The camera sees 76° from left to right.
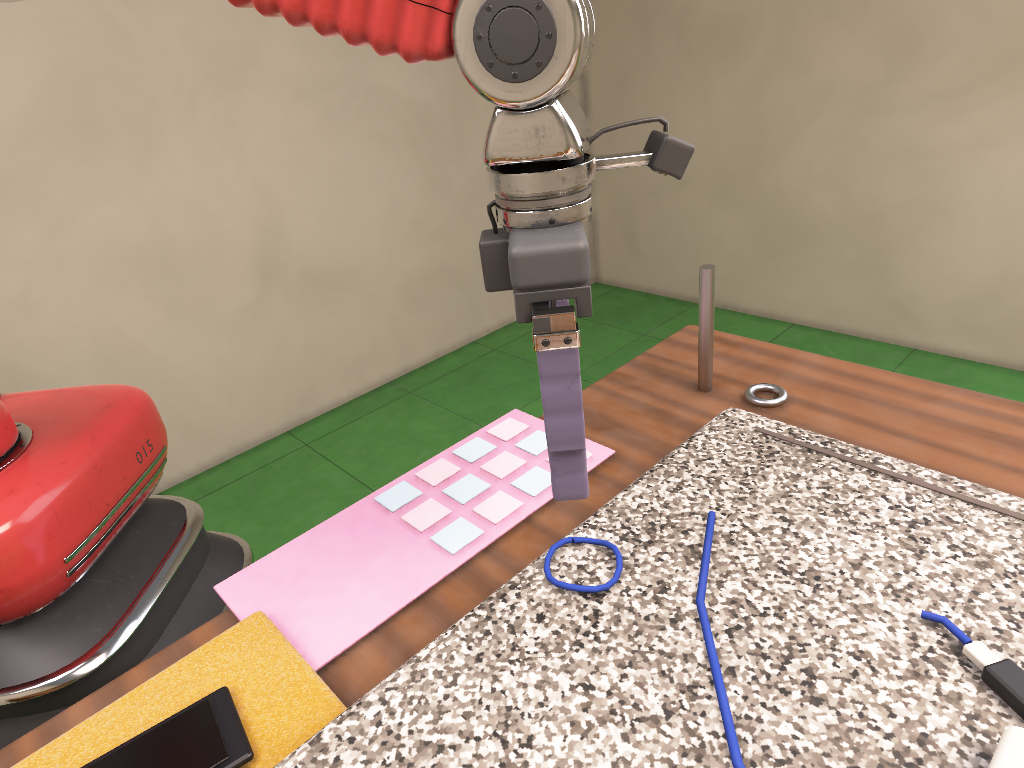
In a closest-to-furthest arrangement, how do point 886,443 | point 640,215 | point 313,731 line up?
point 313,731 < point 886,443 < point 640,215

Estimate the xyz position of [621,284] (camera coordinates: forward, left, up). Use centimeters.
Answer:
(327.9, -54.5, 49.6)

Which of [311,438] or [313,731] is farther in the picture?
[311,438]

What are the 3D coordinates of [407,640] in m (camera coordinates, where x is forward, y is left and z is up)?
(0.597, 0.095, -0.233)

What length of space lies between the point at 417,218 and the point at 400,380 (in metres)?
0.64

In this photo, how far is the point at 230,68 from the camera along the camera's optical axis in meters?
1.95

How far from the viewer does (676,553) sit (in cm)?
58.7

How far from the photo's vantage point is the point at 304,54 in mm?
2085

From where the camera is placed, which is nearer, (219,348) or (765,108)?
(219,348)

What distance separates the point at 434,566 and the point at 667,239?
257.3cm

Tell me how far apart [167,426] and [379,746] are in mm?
1931

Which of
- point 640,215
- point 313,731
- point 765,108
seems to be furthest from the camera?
point 640,215

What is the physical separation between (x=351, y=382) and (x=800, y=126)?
1.90m

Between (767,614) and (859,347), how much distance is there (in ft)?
7.34

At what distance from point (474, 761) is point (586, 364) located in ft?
7.20

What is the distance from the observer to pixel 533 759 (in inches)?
17.17

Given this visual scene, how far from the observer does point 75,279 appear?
71.73 inches

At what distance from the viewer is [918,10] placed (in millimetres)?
1985

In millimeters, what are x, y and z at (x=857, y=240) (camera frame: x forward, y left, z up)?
(2380, -1249, 519)

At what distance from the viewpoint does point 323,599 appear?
0.65m

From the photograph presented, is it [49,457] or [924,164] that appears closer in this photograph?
[49,457]

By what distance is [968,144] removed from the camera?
202.9 centimetres

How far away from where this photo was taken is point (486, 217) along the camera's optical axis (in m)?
2.78
